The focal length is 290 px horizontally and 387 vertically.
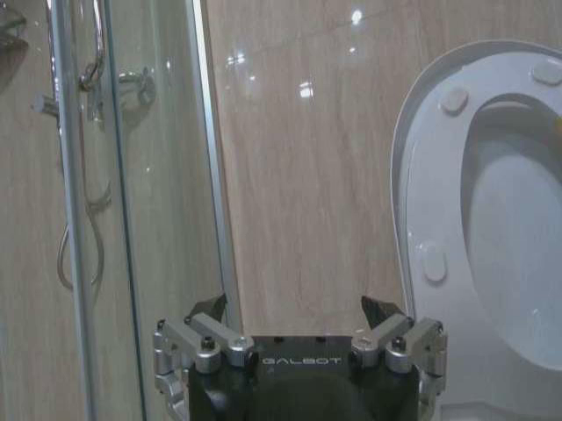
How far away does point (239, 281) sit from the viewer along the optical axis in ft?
2.605

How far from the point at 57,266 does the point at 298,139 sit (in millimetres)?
800

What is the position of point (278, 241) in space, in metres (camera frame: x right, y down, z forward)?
(-0.011, 0.048, 0.783)

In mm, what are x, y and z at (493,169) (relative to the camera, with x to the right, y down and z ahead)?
(358, -63, 474)

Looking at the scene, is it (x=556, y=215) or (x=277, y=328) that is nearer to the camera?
(x=556, y=215)

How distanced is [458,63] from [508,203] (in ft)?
0.686

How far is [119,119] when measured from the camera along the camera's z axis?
458 mm

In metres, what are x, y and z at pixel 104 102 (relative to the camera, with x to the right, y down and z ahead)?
(-0.281, -0.139, 0.446)

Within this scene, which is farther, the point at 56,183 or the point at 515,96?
the point at 56,183

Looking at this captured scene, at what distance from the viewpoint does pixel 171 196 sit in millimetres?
627

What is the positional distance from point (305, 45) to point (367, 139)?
27.7cm

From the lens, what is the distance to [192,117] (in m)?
0.800

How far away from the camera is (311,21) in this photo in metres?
0.814

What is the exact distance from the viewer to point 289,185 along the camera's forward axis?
2.598 feet

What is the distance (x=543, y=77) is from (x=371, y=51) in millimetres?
426

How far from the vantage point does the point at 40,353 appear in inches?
35.49

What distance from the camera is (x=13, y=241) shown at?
36.86 inches

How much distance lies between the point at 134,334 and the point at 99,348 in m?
0.056

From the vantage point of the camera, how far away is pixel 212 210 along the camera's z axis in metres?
0.790

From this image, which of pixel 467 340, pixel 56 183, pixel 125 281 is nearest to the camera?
pixel 467 340

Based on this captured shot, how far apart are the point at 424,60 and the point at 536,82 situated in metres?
0.351

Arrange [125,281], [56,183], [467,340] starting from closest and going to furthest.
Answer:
[467,340]
[125,281]
[56,183]

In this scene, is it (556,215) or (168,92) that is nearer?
(556,215)
